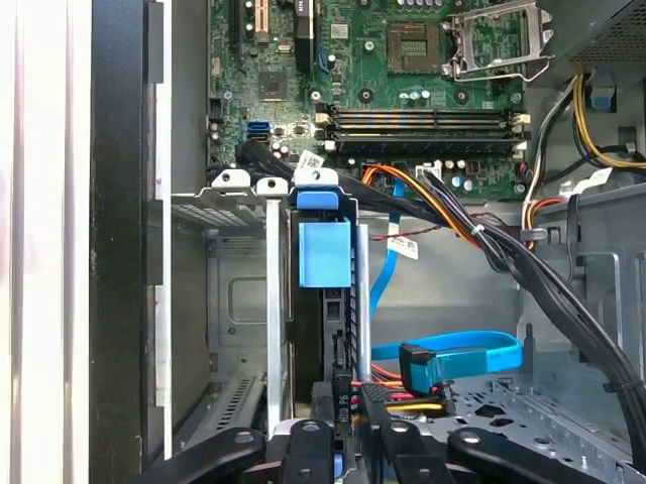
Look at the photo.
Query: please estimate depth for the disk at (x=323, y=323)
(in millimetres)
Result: approx. 166 mm
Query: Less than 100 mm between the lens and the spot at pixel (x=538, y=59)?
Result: nope
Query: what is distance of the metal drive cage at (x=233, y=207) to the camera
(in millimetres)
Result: approx. 200 mm
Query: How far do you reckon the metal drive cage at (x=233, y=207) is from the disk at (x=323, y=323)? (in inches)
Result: approx. 3.0 in
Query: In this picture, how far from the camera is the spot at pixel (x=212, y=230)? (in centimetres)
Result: approx. 31.0 cm
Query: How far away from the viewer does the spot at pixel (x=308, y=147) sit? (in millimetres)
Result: approx. 302 mm
